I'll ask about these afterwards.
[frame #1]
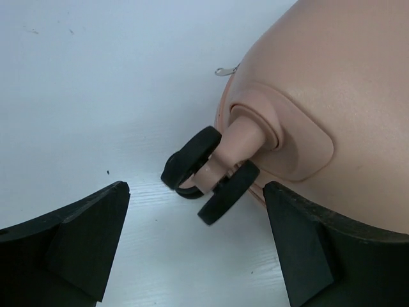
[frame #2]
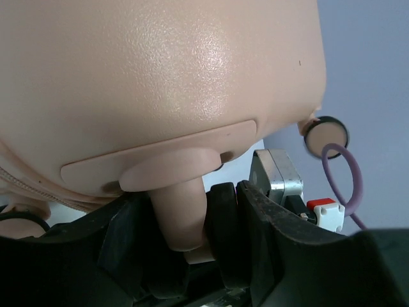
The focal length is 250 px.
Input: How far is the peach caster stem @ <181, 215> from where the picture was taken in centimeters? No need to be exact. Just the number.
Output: 12
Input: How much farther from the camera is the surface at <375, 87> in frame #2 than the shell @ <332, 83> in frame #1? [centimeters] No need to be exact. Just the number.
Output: 48
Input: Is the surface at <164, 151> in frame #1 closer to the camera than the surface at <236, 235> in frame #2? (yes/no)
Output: No
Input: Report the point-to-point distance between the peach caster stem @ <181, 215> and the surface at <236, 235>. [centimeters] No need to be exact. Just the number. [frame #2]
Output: 3
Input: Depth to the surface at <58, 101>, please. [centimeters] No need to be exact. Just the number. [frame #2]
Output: 9
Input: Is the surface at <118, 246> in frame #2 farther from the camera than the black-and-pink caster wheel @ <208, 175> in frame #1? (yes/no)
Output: No
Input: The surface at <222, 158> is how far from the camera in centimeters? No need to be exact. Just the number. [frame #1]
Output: 15
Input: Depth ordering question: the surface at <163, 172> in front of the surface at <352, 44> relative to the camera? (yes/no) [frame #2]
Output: Yes
